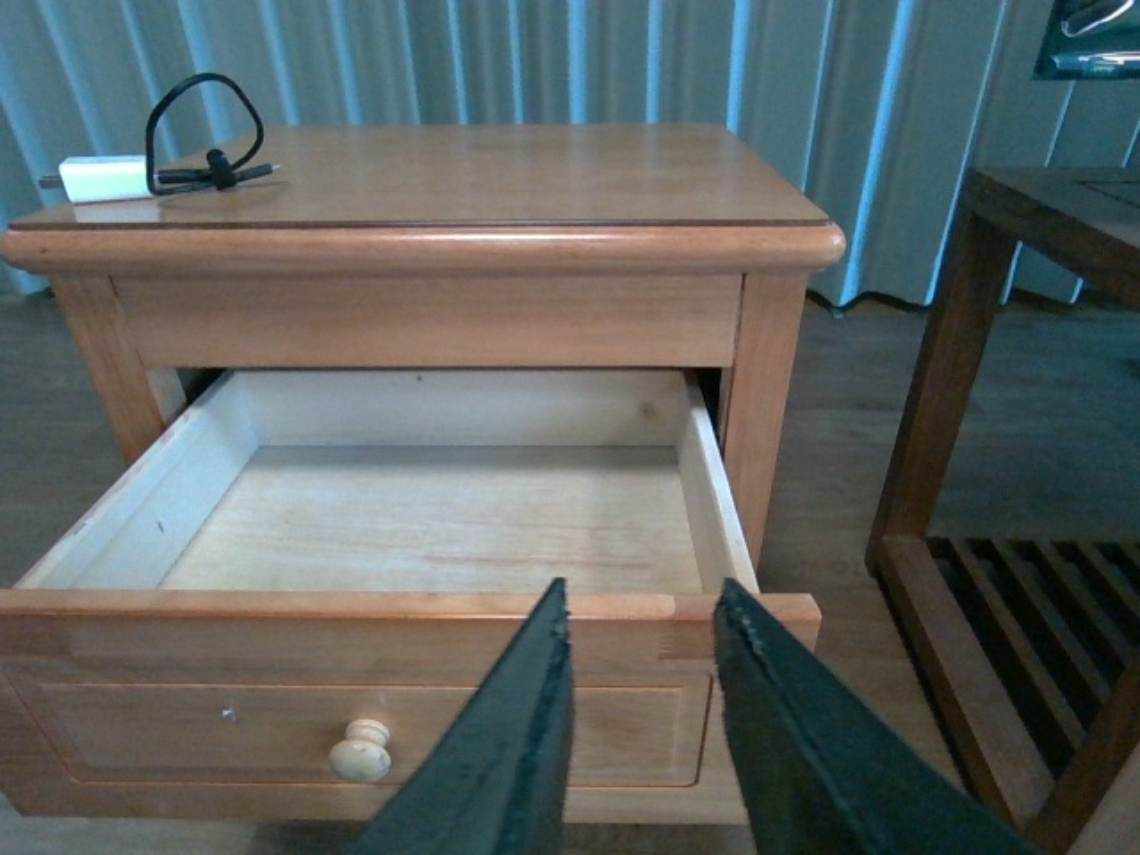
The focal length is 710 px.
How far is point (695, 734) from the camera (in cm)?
30.4
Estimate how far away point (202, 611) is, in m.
0.272
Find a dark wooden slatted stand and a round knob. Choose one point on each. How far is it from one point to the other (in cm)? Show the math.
Dark wooden slatted stand: at (1023, 627), depth ≈ 74.1 cm
Round knob: at (358, 757), depth ≈ 28.9 cm
Offset in the image plane ≈ 56.8 cm
Depth offset = 74.1 − 28.9 = 45.2 cm
Straight-line distance = √(offset in the image plane² + depth offset²) = √(56.8² + 45.2²) = 72.6 cm
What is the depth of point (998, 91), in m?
1.418
